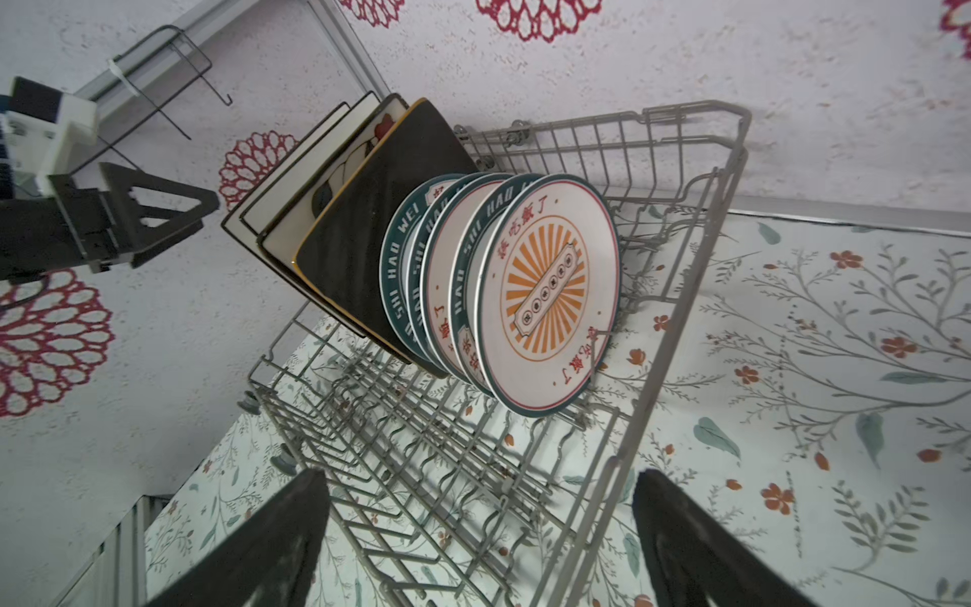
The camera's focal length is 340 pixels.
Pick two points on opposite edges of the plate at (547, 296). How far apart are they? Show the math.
True size: about 17.5 cm
Opposite edges: (530, 416), (565, 175)
Apparent size = sqrt((565 - 530)^2 + (416 - 175)^2) = 244 px
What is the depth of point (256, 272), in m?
0.587
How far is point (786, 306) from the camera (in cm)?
28.2
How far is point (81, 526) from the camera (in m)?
0.515
